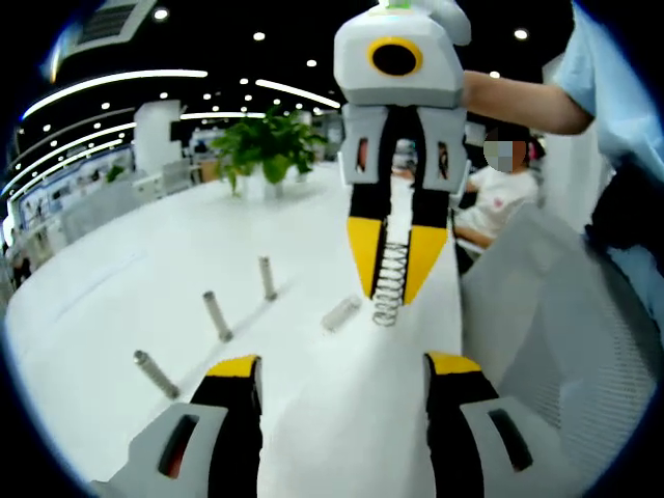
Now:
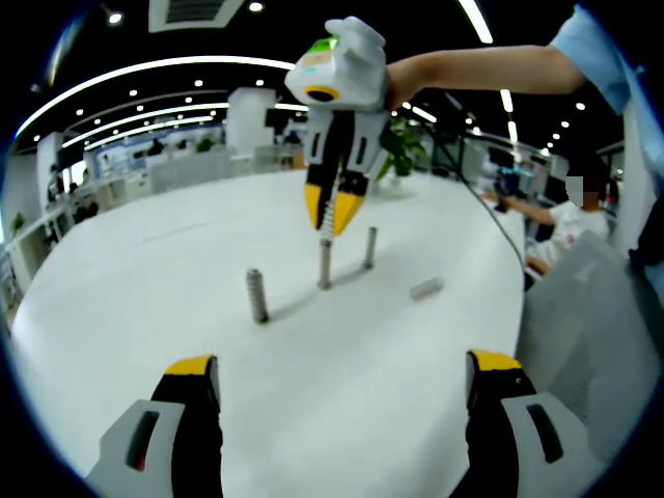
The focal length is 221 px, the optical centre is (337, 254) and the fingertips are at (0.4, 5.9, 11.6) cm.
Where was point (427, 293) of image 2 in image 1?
[344, 318]
